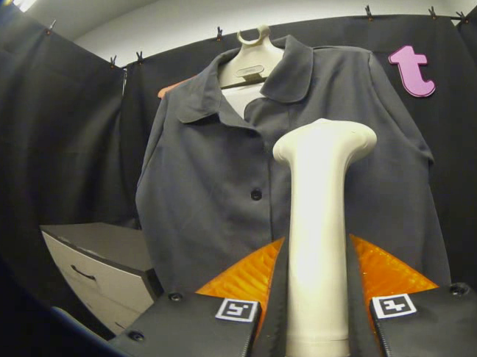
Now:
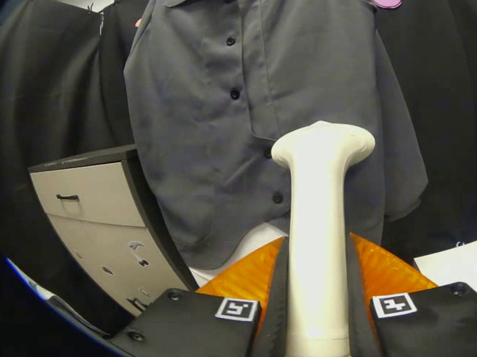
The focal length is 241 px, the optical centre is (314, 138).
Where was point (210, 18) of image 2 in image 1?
[230, 155]
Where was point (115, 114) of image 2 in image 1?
[134, 183]
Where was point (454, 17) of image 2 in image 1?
out of view
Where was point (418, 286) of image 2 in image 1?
on the gripper
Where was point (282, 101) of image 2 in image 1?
hidden
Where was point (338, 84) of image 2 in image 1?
hidden
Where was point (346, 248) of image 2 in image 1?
on the gripper
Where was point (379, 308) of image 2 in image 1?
on the gripper
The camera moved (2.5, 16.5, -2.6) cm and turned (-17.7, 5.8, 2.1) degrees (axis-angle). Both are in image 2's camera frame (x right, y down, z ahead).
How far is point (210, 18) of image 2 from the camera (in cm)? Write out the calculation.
In image 1: (230, 155)
Lens distortion: too large to triangulate
Depth by eye ~ 33.0 cm
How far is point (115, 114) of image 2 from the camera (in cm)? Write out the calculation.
In image 1: (134, 183)
Lens distortion: too large to triangulate
Depth by eye ~ 100.1 cm
